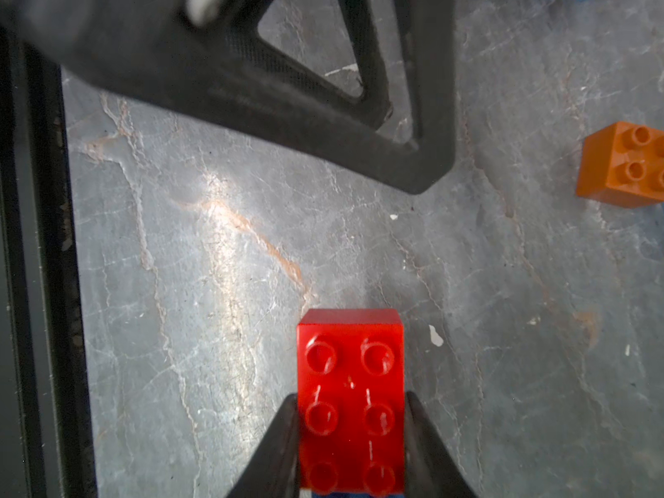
<question>Please tell me the depth of the spot at (219, 371) as seen from the camera. A rough figure will do.</question>
<answer>Approximately 153 millimeters</answer>
<question>The spot at (486, 458) is how far from the camera? A rough figure will do.</question>
<answer>Approximately 144 millimeters</answer>
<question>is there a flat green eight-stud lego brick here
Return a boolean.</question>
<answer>False</answer>
